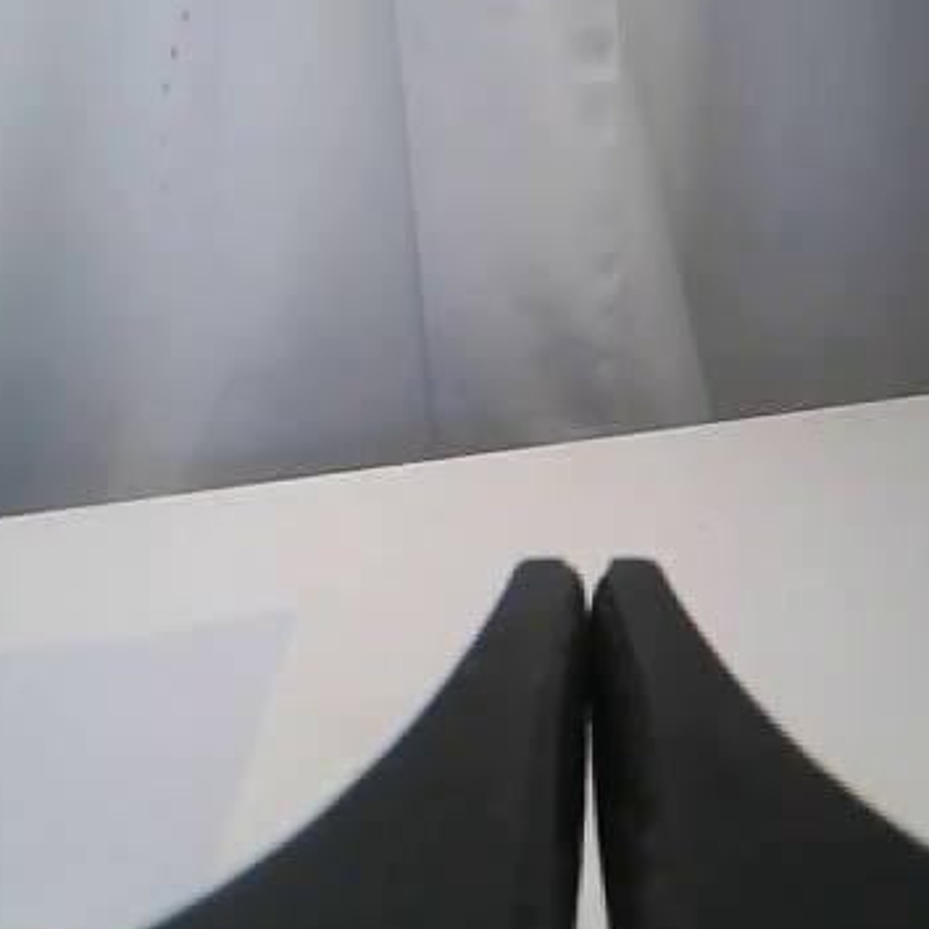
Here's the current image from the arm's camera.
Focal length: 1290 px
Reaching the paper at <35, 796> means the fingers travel 19.6 cm to the left, 24.6 cm down and 30.2 cm forward.
